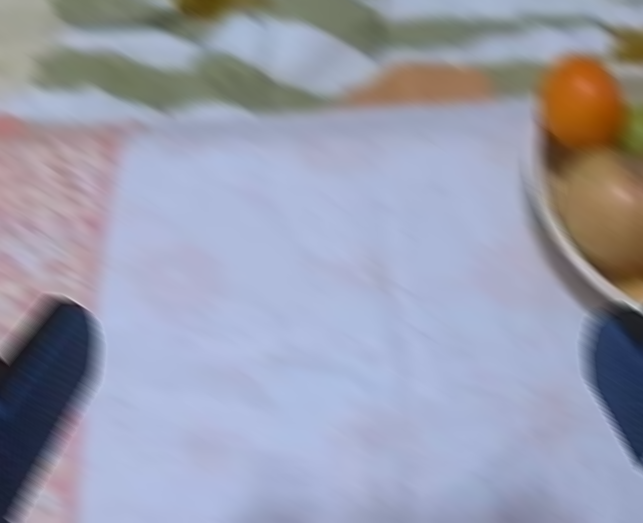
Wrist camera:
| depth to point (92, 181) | 358 mm |
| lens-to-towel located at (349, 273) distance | 335 mm |
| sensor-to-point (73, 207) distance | 350 mm |
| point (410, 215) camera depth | 352 mm |
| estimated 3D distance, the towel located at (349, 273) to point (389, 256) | 25 mm |
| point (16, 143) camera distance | 372 mm |
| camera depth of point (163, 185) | 359 mm |
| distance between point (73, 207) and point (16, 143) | 76 mm |
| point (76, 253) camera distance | 336 mm |
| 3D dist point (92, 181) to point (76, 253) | 51 mm |
